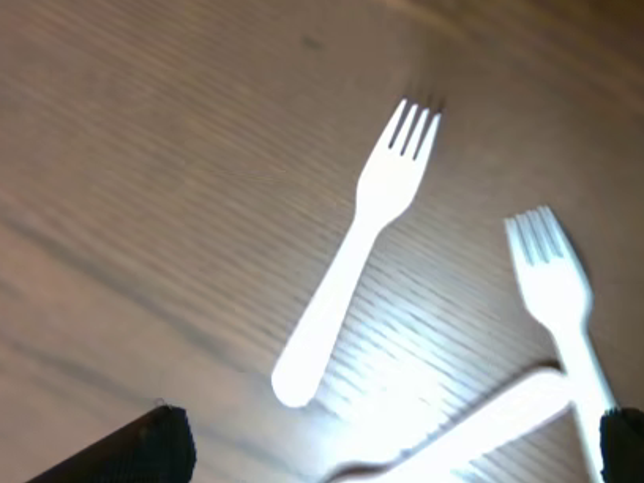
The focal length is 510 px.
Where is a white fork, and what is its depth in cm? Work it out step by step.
Location: (398, 158)
Edges: (280, 400), (426, 108)
Apparent size = √((426 − 280)² + (400 − 108)²) = 326 px
Real size ≈ 16.4 cm
Distance from the camera = focal length × real size ÷ apparent size = 510 × 16.4 ÷ 326 = 25.7 cm
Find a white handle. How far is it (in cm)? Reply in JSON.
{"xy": [300, 365], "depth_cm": 26.2}
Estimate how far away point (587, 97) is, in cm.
21.8
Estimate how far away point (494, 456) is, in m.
0.256
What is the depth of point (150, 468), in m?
0.084
